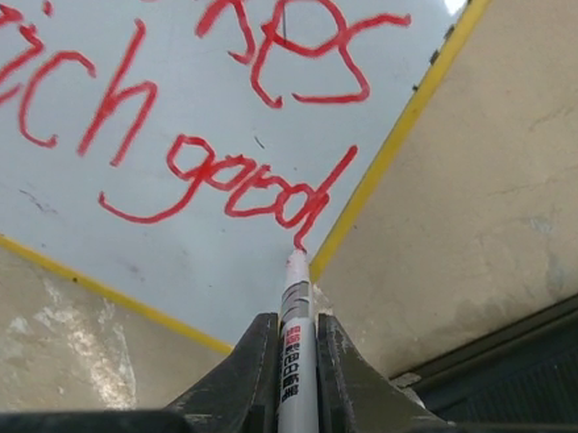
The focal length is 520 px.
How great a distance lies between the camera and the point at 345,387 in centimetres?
9.0

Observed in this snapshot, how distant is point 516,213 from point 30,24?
1.018 ft

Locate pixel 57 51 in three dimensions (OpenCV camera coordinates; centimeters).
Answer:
(-8.5, -6.0, 19.7)

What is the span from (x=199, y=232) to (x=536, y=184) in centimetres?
26.4

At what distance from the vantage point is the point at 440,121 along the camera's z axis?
364mm

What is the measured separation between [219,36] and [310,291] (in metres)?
0.096

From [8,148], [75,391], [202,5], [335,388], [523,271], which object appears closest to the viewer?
[335,388]

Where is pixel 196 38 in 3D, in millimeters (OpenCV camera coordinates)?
(-32, -62, 189)

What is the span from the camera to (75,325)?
314mm

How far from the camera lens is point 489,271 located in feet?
1.153

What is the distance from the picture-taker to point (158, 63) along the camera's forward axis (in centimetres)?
19.4

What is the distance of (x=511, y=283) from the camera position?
35.2 cm

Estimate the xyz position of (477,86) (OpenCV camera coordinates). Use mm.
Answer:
(134, -92, 371)

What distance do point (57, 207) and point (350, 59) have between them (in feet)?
0.431

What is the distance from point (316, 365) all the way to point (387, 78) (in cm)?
10.9

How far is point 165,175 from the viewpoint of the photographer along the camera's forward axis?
0.207m

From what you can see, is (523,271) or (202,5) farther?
(523,271)

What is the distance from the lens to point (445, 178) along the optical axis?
358mm

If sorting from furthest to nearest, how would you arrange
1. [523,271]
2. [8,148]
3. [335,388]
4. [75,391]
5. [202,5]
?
[523,271]
[75,391]
[8,148]
[202,5]
[335,388]

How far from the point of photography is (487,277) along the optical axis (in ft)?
1.151

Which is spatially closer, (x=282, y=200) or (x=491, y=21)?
(x=282, y=200)

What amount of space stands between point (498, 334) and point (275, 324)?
0.816 feet

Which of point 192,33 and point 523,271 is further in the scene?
point 523,271
